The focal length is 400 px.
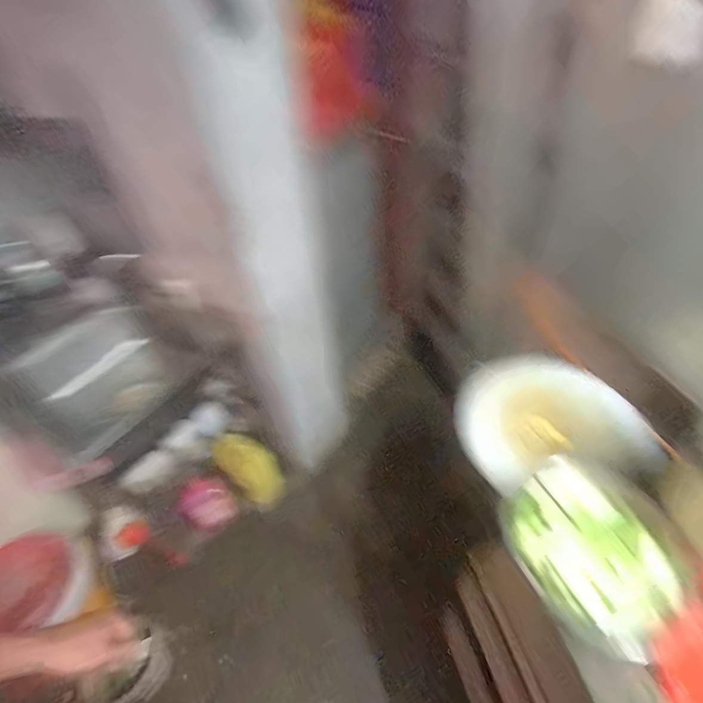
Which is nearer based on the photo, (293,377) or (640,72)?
(640,72)

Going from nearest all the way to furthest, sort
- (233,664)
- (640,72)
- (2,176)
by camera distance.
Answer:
(640,72), (2,176), (233,664)

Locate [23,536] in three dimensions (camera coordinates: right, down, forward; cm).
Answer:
(-90.3, 50.9, 110.9)

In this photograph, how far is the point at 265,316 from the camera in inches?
53.38

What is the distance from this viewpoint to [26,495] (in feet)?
3.539

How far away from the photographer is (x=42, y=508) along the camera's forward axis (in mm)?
1114

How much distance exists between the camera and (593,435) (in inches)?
34.44

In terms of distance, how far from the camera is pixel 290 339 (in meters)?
1.422

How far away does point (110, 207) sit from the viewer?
120.4 centimetres

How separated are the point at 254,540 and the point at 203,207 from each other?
3.572ft

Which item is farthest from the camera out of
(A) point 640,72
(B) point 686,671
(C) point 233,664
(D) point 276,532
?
(D) point 276,532

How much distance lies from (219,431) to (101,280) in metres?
0.595

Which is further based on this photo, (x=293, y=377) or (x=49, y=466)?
(x=293, y=377)

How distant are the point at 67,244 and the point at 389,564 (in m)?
1.417

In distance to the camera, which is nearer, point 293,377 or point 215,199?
point 215,199

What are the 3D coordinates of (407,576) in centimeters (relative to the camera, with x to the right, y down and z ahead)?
(16.2, 65.4, 117.3)

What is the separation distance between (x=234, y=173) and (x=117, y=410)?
2.546 feet

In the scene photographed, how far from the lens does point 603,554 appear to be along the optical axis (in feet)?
1.864

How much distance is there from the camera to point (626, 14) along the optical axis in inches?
33.45

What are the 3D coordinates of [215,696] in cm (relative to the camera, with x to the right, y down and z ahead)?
(-37.1, 94.1, 110.0)

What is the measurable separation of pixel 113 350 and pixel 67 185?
0.465 metres

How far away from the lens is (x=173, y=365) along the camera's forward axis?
1274mm

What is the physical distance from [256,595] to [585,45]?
1710 millimetres
